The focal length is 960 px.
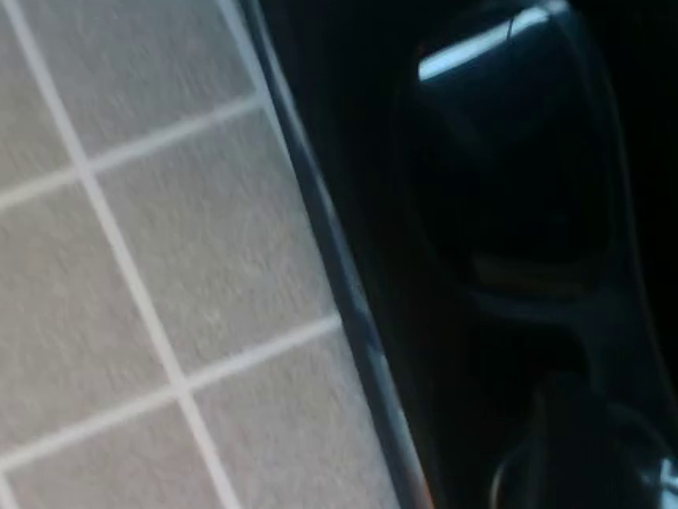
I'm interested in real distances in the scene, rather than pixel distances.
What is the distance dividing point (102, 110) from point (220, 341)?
0.171 ft

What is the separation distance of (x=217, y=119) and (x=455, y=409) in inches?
3.08

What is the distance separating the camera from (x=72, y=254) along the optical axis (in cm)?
19.4

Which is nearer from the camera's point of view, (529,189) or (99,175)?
(529,189)

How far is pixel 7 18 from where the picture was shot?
0.641 feet

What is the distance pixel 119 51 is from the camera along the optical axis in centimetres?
19.6

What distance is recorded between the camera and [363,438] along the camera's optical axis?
7.72 inches

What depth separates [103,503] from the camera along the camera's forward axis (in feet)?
0.632

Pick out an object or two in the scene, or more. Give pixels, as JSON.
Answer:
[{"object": "glasses", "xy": [537, 214]}]

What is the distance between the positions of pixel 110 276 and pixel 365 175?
0.204ft

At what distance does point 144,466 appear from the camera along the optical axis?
0.635ft

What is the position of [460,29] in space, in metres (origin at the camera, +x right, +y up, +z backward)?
(0.021, 0.039, -0.165)

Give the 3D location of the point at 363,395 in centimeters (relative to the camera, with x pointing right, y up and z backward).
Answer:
(0.5, -2.9, -19.6)

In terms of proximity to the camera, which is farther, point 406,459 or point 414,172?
point 406,459

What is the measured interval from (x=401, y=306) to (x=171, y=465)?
0.064 metres

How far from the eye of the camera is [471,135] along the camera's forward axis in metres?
0.164

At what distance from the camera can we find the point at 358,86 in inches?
6.42
